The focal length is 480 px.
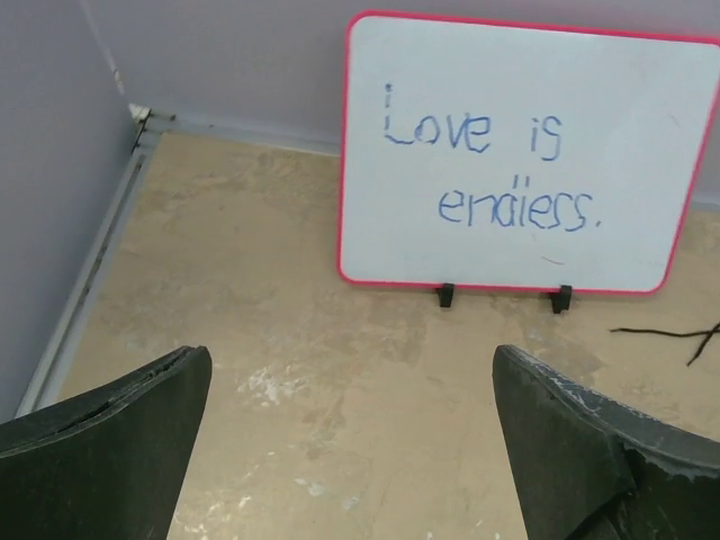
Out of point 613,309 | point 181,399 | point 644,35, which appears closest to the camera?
point 181,399

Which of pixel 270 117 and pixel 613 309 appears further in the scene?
pixel 270 117

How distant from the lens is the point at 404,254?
1.901 ft

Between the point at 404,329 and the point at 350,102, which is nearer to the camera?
the point at 350,102

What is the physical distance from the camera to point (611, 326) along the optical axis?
2.017ft

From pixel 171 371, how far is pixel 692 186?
0.632m

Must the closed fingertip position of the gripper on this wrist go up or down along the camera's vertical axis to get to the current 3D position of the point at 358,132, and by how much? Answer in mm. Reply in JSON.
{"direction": "up", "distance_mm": 177}

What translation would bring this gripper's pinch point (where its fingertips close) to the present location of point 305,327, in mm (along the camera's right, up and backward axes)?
(-62, -43, -434)

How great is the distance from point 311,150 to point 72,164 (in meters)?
0.305

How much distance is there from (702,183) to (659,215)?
0.214 metres

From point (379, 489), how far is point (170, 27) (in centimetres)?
59.5

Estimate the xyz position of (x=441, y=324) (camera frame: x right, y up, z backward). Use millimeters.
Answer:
(102, -68, -597)

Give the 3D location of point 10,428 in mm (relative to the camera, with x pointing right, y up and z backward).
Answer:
(-59, -27, -82)

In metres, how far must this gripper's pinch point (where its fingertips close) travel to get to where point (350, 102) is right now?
0.424

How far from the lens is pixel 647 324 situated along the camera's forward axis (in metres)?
0.620

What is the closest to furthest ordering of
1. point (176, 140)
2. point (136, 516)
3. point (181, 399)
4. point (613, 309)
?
1. point (136, 516)
2. point (181, 399)
3. point (613, 309)
4. point (176, 140)

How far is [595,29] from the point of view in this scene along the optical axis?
0.499 meters

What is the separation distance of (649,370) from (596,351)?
0.228 feet

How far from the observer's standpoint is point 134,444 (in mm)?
102

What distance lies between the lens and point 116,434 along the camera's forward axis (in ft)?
0.313

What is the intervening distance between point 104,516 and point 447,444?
485 millimetres

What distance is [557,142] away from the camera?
1.760ft

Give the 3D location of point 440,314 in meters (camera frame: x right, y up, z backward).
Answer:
(0.101, -0.056, -0.604)

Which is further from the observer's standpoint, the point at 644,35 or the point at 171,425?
the point at 644,35

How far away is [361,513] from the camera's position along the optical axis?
491 mm

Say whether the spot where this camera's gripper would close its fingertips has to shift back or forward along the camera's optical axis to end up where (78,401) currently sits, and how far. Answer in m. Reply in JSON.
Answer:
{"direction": "back", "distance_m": 0.053}

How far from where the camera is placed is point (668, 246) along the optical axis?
22.88 inches
